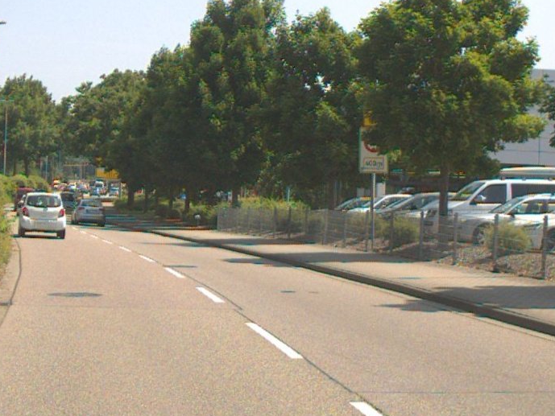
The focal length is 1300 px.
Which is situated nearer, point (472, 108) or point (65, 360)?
point (65, 360)

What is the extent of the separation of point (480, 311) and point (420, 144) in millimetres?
14212

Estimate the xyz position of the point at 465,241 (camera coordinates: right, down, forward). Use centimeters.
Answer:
(412, 70, 2924)

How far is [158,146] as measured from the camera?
65300 mm

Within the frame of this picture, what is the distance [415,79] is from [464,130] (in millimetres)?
3251

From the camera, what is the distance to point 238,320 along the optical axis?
54.2ft

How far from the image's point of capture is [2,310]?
1689 centimetres

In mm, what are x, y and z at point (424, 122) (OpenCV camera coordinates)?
(3674, -2048, 33143)

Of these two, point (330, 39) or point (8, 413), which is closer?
point (8, 413)

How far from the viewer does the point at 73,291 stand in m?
20.2

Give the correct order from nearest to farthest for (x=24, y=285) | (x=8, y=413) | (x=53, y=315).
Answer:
1. (x=8, y=413)
2. (x=53, y=315)
3. (x=24, y=285)

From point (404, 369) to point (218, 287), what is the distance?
33.5ft

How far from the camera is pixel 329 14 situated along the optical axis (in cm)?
4731

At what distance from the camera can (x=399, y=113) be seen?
108 ft

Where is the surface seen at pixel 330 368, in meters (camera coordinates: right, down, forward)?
(0.49, 1.42, 12.18)

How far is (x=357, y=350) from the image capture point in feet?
44.9

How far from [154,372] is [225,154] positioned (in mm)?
52119

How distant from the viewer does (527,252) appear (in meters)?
28.8

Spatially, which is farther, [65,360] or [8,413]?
[65,360]

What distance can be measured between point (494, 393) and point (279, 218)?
38.1m

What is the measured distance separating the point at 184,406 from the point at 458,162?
2524 centimetres

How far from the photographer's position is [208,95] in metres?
63.3

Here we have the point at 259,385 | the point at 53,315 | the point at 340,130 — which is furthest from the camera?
the point at 340,130
